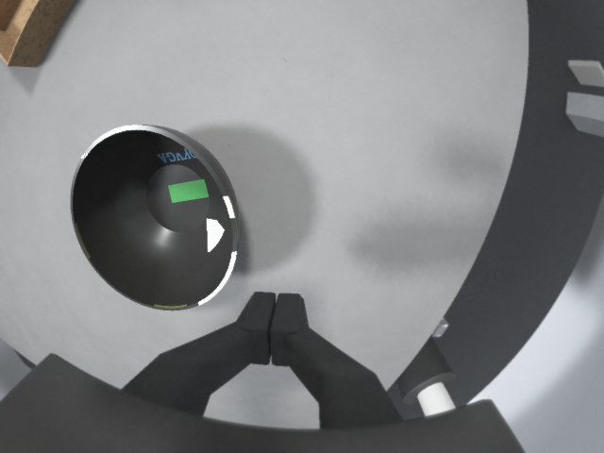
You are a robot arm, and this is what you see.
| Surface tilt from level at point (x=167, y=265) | 58 degrees |
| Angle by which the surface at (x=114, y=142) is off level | 81 degrees |
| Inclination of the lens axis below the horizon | 66 degrees |
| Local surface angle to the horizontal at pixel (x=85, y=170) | 87 degrees |
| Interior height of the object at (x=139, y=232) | 5 centimeters |
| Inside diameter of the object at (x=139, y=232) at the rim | 10 centimeters |
